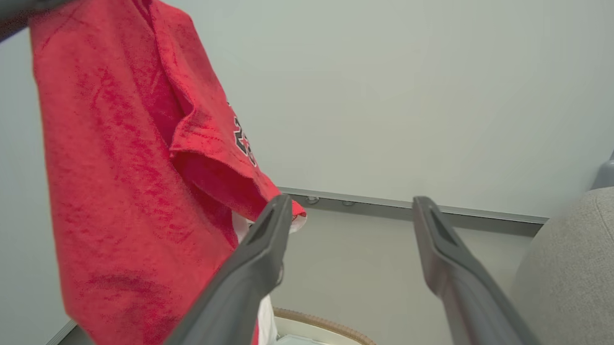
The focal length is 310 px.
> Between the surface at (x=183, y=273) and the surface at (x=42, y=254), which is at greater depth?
the surface at (x=42, y=254)
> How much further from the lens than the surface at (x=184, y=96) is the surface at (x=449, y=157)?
0.446 metres
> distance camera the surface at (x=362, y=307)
0.582 metres
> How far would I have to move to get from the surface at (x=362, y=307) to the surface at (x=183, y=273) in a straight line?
0.512 metres
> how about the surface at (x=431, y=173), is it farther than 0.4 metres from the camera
yep
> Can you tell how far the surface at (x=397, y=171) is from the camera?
0.679 metres
